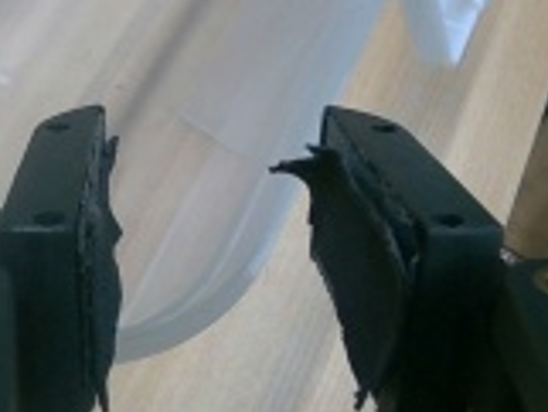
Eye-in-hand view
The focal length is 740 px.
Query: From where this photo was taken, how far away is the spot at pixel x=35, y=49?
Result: 22.6 cm.
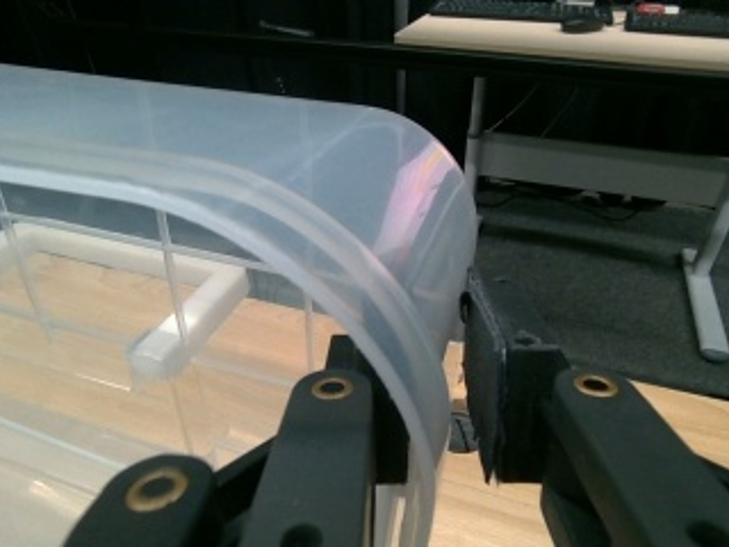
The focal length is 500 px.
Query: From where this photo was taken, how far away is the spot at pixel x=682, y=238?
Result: 172.0 cm.
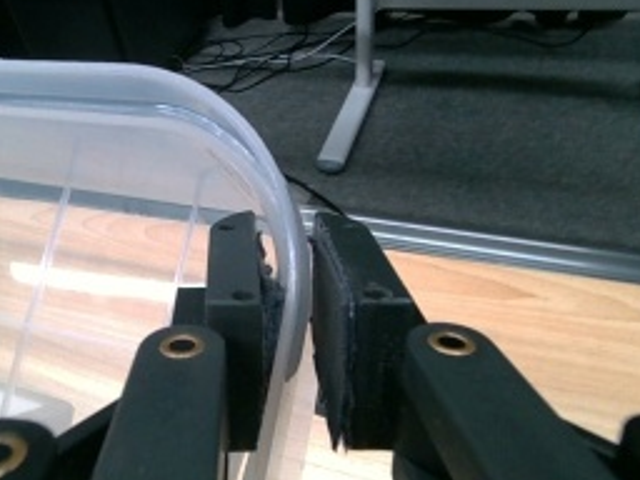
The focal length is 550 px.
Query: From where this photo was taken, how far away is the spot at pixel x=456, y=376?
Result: 6.8 cm.
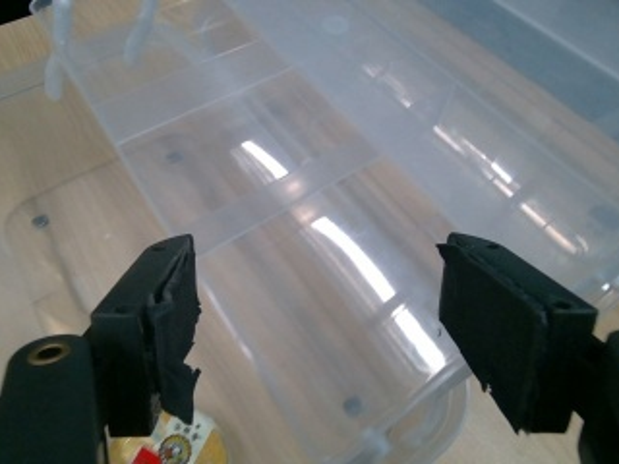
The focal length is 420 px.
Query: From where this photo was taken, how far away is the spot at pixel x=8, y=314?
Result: 28.5 cm.
